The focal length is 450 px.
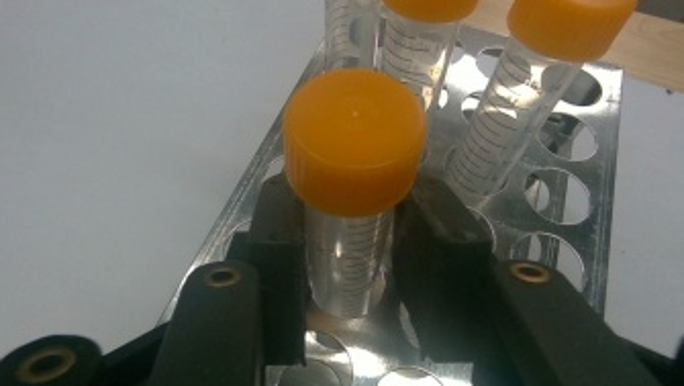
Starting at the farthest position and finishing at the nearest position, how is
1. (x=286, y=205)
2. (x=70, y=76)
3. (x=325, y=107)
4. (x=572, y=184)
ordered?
(x=70, y=76)
(x=572, y=184)
(x=286, y=205)
(x=325, y=107)

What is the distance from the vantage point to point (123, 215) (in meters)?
0.197

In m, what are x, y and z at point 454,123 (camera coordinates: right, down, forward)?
(0.034, -0.021, 0.140)

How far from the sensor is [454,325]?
80 mm

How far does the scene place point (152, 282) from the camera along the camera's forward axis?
0.181 meters

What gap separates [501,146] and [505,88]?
0.016 meters

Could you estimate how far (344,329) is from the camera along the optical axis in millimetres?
93

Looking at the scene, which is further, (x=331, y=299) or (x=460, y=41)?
(x=460, y=41)

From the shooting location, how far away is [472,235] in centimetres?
7.6

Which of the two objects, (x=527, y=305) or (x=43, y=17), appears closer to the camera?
(x=527, y=305)

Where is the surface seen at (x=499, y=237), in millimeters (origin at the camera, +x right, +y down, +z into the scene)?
(41, 12, 119)

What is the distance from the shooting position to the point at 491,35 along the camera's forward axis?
163 millimetres

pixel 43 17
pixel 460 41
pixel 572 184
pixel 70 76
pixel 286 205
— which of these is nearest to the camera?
pixel 286 205

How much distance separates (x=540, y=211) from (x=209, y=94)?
0.594 feet

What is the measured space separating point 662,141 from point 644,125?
13mm

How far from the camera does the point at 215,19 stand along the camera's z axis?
0.274 metres

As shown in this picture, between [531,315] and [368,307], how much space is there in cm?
3.9

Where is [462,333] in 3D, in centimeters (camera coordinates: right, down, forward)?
(2.2, 2.5, 8.0)

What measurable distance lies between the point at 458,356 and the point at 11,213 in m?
0.207

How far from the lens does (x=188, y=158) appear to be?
0.216 metres

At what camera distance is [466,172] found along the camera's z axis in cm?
12.3

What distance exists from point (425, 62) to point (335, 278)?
5.2cm

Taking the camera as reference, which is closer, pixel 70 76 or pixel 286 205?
pixel 286 205
